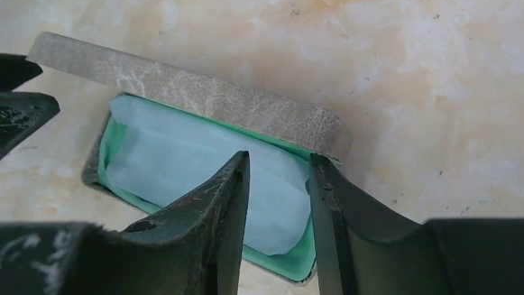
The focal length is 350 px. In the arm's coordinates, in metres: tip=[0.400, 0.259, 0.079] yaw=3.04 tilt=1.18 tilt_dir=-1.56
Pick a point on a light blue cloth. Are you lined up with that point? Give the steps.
Light blue cloth: at (173, 150)
Where the gripper would land if it went straight down: (301, 172)
Offset right in the picture ≈ -0.086 m
Offset up in the picture ≈ 0.017 m
Picture right, in the arm's axes = (cos(yaw), sin(yaw)) = (cos(3.04), sin(3.04)) = (-0.995, 0.101)
Picture up, in the arm's axes = (-sin(yaw), cos(yaw)) = (-0.101, -0.995)
Move = offset right × picture right + offset up × picture up = -0.086 × (-0.995, 0.101) + 0.017 × (-0.101, -0.995) = (0.084, -0.026) m
Target = tip + move = (0.400, 0.259) + (0.084, -0.026) = (0.484, 0.233) m
Distance to move = √(0.084² + (-0.026)²) = 0.088 m
Lined up (within 0.02 m)? 0.088 ≥ 0.02, so no
